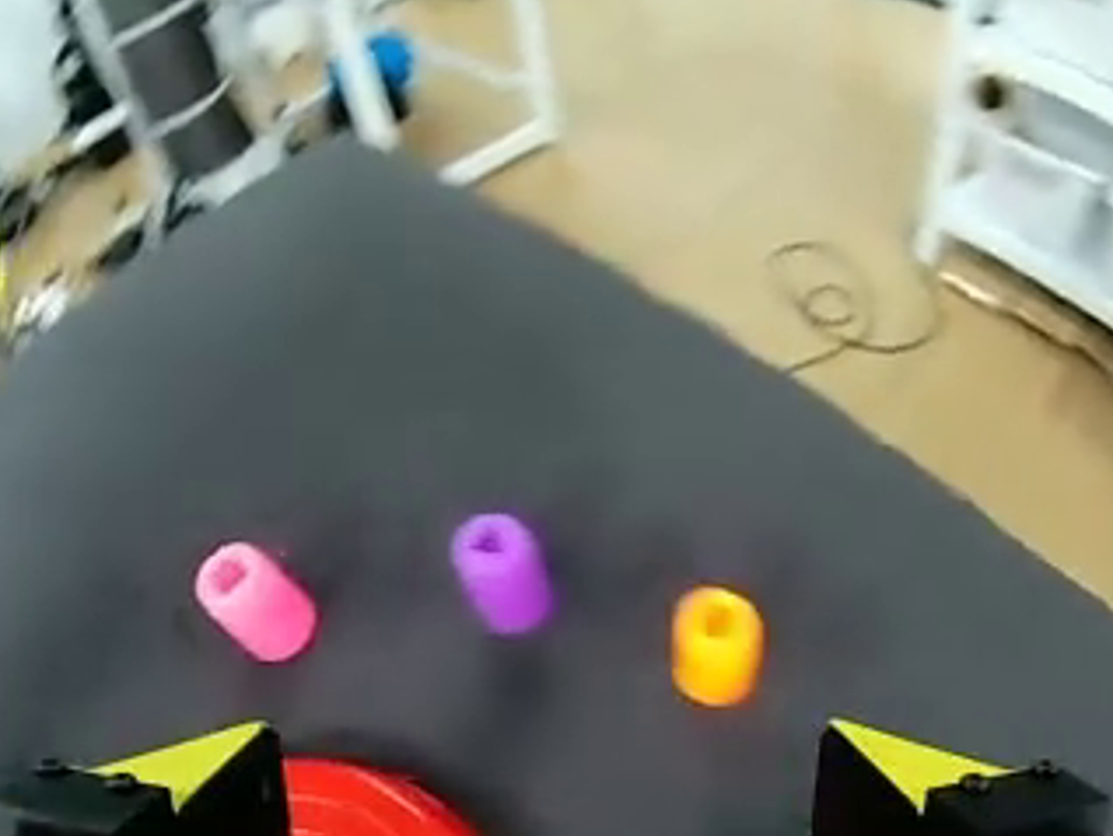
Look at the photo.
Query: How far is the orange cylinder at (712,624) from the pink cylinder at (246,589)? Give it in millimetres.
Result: approximately 198 millimeters
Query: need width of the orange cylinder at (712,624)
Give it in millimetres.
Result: approximately 34 millimeters
